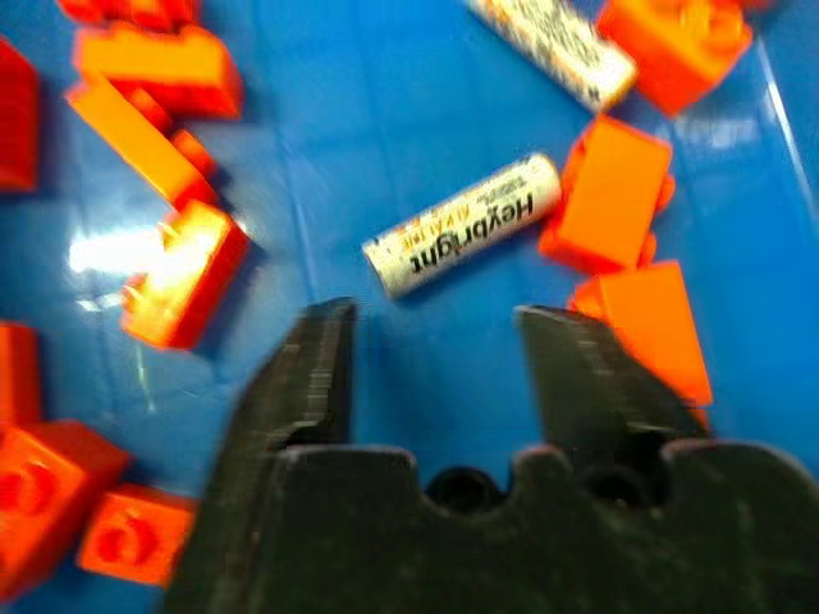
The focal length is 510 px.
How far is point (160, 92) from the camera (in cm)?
11.3
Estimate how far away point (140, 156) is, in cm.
10.6
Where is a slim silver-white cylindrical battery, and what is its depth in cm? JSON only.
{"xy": [425, 246], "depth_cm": 10.9}
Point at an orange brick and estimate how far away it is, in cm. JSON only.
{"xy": [141, 525], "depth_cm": 9.6}
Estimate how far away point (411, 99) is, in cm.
12.7
